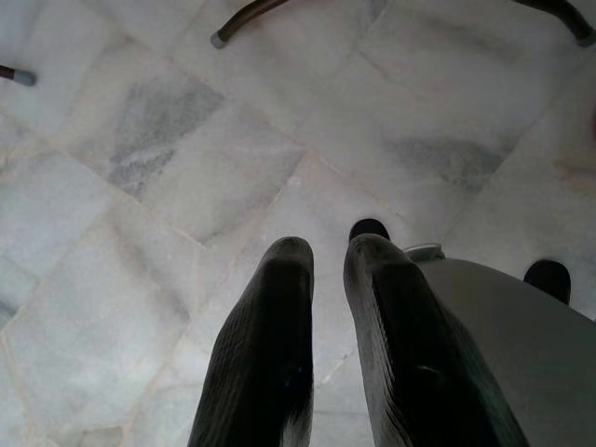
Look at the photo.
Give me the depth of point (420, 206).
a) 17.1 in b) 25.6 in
b)
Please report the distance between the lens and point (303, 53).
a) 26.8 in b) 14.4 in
a)
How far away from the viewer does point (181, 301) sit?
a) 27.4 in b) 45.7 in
a)
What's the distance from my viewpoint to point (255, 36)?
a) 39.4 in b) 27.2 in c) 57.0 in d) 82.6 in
b)
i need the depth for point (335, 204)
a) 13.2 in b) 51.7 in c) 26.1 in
c)
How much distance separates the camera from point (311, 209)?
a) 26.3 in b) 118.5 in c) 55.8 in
a)
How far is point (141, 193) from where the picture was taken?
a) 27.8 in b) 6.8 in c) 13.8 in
a)
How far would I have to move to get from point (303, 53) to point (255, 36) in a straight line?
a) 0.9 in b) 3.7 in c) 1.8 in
b)
